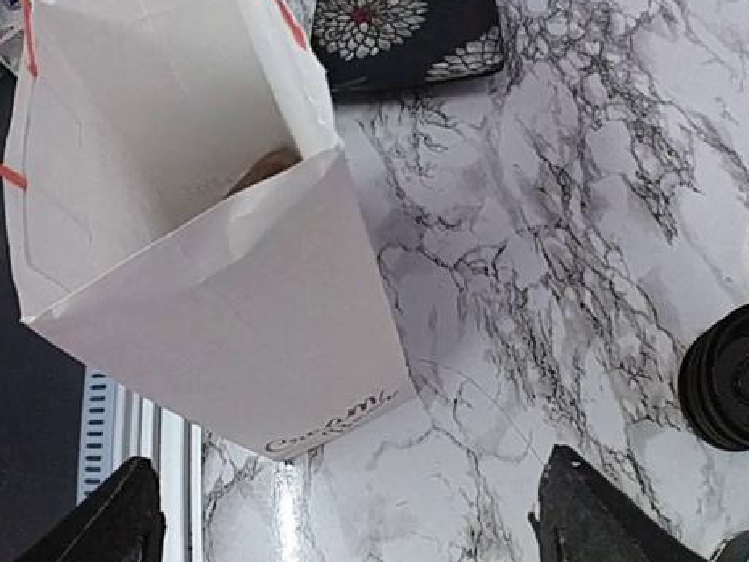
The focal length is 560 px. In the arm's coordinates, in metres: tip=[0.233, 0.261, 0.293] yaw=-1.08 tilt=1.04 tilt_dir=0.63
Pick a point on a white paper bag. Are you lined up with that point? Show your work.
White paper bag: pixel (237, 309)
Spot straight below the gripper: (446, 514)
Offset right in the image ≈ -0.056 m
Offset up in the image ≈ 0.070 m
Image right, in the arm's axes = (cos(yaw), sin(yaw)) = (cos(-1.08), sin(-1.08)) = (0.471, -0.882)
Image up, in the arm's axes = (-sin(yaw), cos(yaw)) = (0.882, 0.471)
Move = offset right × image right + offset up × image up = -0.056 × (0.471, -0.882) + 0.070 × (0.882, 0.471) = (0.035, 0.082) m
New position = tip + move = (0.233, 0.261) + (0.035, 0.082) = (0.268, 0.343) m
Distance to move = √(0.035² + 0.082²) = 0.089 m
Lined up (within 0.02 m)? 0.089 ≥ 0.02, so no
